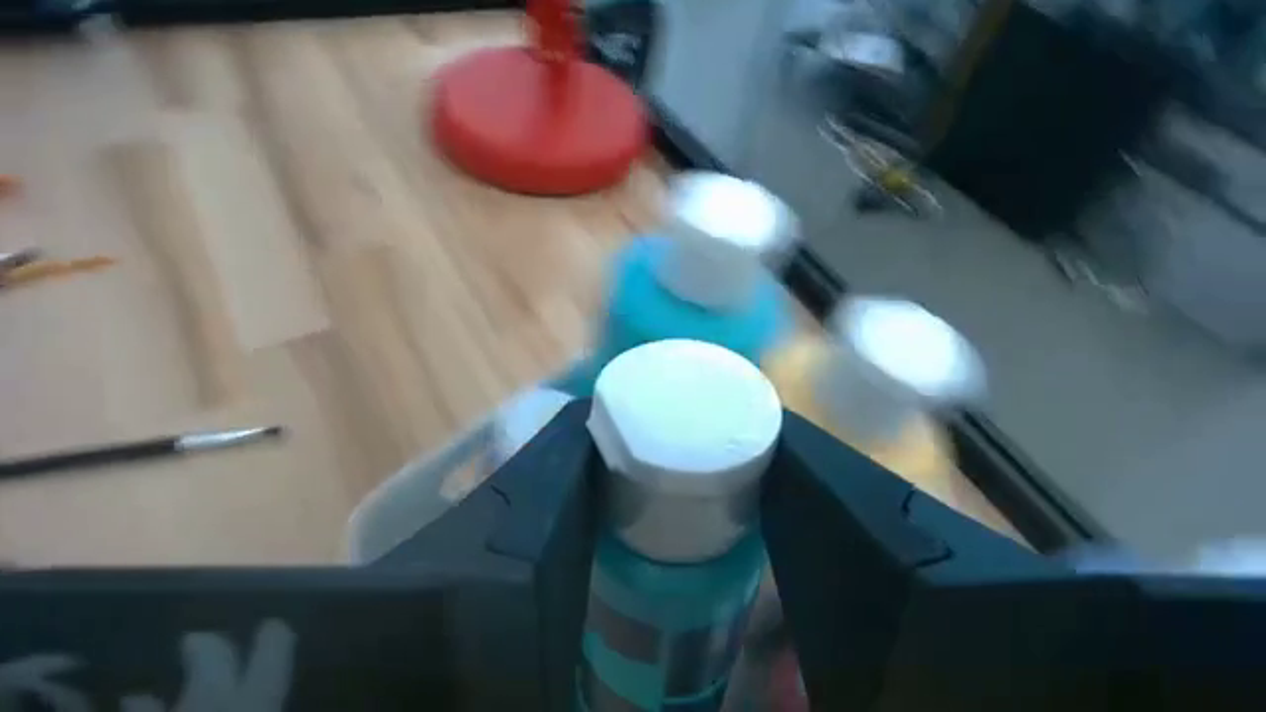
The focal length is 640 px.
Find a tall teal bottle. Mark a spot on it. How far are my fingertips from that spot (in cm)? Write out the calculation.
Where the fingertips would meet: at (691, 468), depth ≈ 10.9 cm
Tall teal bottle: at (697, 289), depth ≈ 15.8 cm
Forward = object depth - fingertip depth = 15.8 - 10.9 = 4.9 cm
Right of the fingertips ≈ 0.6 cm
Down from the fingertips ≈ -3.5 cm
Total distance = sqrt(forward^2 + right^2 + down^2) = sqrt(4.9^2 + 0.6^2 + (-3.5)^2) = 6.1 cm
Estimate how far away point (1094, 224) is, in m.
2.172
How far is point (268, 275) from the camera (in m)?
0.323
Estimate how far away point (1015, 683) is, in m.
0.045
